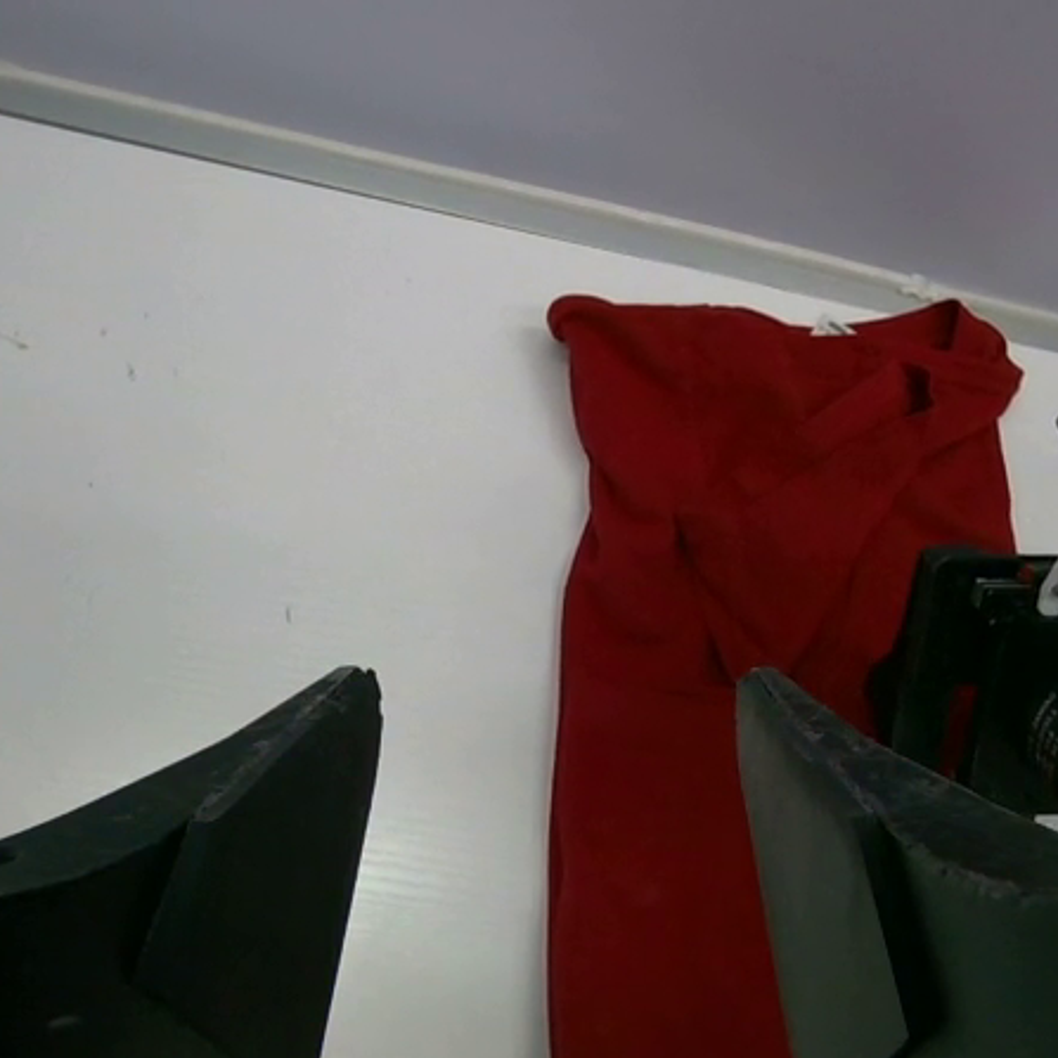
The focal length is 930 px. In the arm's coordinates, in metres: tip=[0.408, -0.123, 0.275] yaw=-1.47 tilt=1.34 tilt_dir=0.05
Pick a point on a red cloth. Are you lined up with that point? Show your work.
Red cloth: at (775, 467)
Where the gripper would land if lowered straight down: (451, 890)
Error right in the picture ≈ 0.147 m
Error up in the picture ≈ 0.201 m
Picture right, in the arm's axes = (cos(yaw), sin(yaw)) = (cos(-1.47), sin(-1.47)) = (0.101, -0.995)
Picture up, in the arm's axes = (-sin(yaw), cos(yaw)) = (0.995, 0.101)
Move = error right × picture right + error up × picture up = 0.147 × (0.101, -0.995) + 0.201 × (0.995, 0.101) = (0.215, -0.126) m
Target = tip + move = (0.408, -0.123) + (0.215, -0.126) = (0.623, -0.249) m
Length of the move = √(0.215² + (-0.126)²) = 0.249 m
Lined up (within 0.02 m)? 0.249 ≥ 0.02, so no
